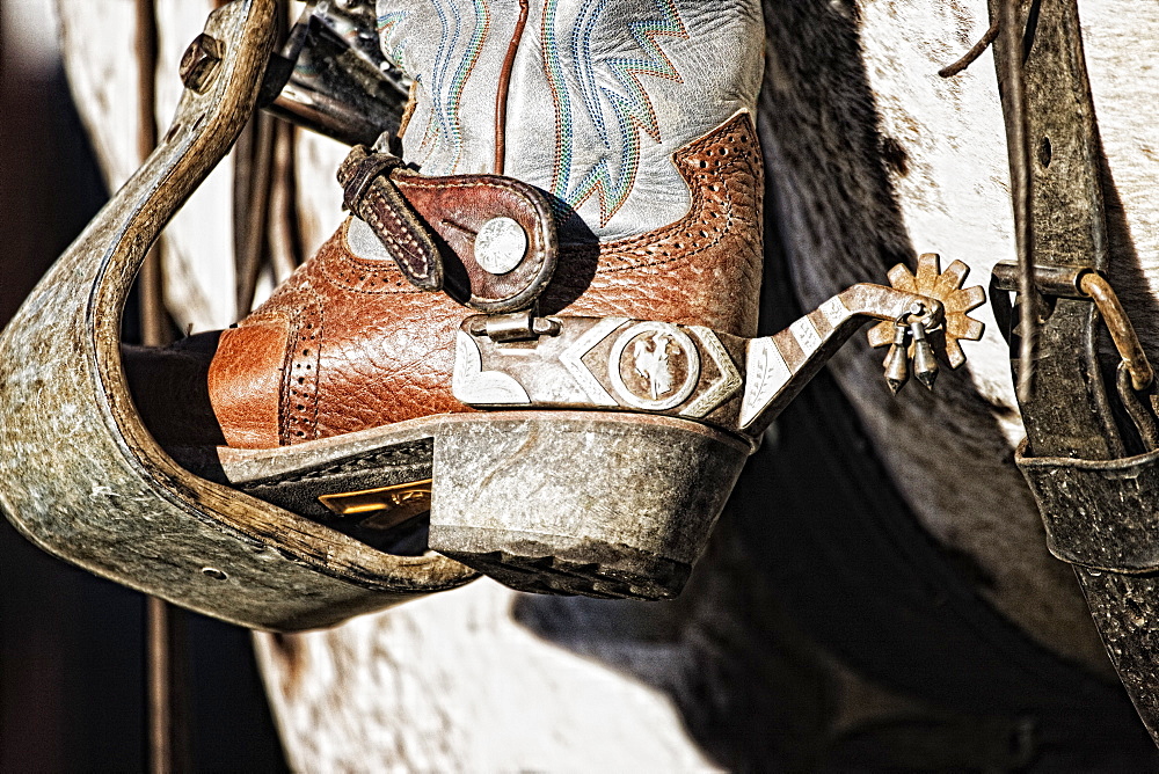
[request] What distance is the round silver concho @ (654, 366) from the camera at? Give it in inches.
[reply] 20.4 inches
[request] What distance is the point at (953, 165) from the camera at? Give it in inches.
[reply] 22.5 inches
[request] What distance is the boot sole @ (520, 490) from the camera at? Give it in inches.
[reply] 20.7 inches
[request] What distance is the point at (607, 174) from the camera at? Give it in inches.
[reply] 21.3 inches
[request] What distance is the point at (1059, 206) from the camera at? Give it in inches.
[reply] 20.3 inches
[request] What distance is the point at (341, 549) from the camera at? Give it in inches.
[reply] 22.6 inches
